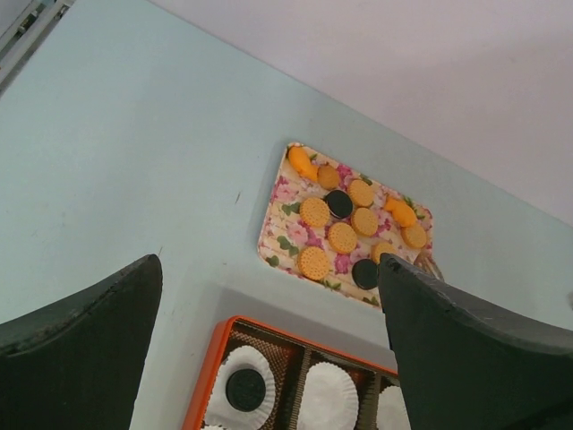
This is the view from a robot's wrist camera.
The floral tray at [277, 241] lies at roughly 54 centimeters from the camera.
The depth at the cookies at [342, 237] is 58 centimeters.
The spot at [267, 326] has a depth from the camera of 44 centimeters.
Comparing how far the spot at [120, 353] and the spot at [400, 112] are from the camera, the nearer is the spot at [120, 353].
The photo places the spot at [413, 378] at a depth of 11 centimeters.
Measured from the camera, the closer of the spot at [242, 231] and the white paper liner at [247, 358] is the white paper liner at [247, 358].
